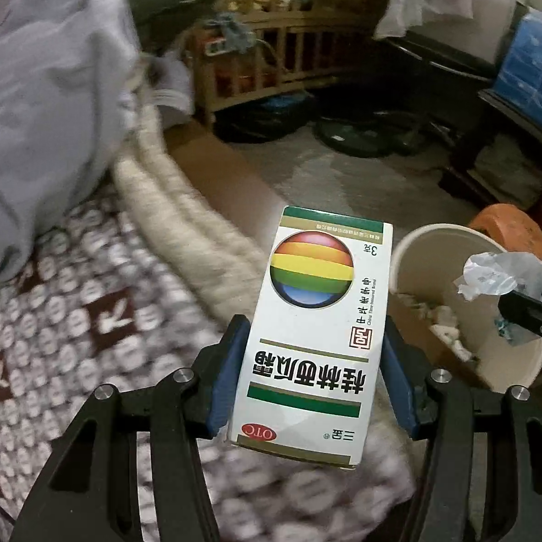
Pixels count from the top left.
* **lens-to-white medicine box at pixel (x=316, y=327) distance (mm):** 102
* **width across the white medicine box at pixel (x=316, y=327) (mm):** 49
